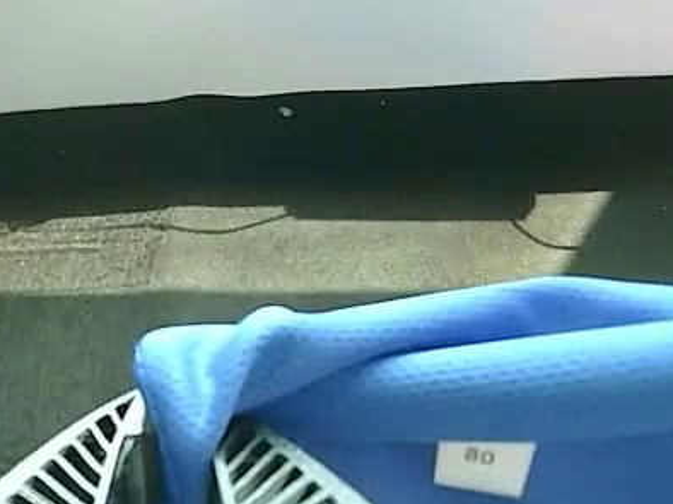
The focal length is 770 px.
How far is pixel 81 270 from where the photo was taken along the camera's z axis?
0.513m

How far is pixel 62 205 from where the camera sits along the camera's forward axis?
1.788 ft

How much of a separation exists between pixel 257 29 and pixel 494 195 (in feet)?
0.635

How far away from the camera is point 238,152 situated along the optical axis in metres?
0.567

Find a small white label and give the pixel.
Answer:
(482, 465)

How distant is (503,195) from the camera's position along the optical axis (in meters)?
0.549

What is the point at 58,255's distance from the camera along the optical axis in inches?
20.45

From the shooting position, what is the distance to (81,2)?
48.0cm

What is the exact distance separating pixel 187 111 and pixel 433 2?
0.628 feet

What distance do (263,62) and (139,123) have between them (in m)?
0.115

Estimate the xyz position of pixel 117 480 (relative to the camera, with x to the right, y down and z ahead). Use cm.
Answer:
(-3.1, 3.2, 10.5)

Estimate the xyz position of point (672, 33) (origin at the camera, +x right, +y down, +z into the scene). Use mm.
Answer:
(200, -131, 510)

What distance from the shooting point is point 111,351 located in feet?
1.560

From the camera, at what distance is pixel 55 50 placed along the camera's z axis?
19.86 inches

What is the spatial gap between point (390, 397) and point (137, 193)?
1.488ft
